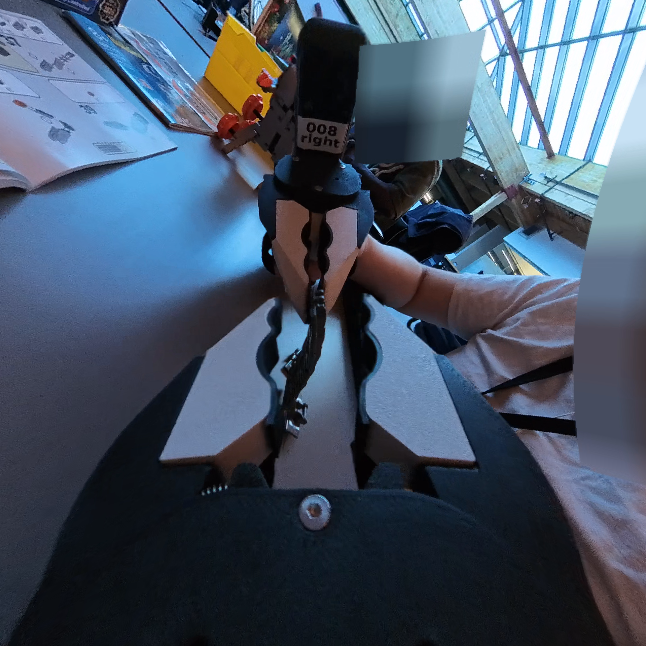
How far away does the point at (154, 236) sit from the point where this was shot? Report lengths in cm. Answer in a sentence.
Looking through the camera, the point at (154, 236) is about 19.3 cm away.
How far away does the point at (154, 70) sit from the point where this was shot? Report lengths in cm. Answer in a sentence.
Looking through the camera, the point at (154, 70) is about 34.8 cm away.
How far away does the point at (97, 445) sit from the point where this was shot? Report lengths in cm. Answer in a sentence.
Looking through the camera, the point at (97, 445) is about 10.7 cm away.
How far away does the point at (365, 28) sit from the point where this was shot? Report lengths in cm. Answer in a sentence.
Looking through the camera, the point at (365, 28) is about 454.8 cm away.
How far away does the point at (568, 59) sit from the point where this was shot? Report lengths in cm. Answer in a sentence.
Looking through the camera, the point at (568, 59) is about 479.3 cm away.
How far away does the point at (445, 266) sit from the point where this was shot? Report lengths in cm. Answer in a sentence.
Looking through the camera, the point at (445, 266) is about 454.9 cm away.
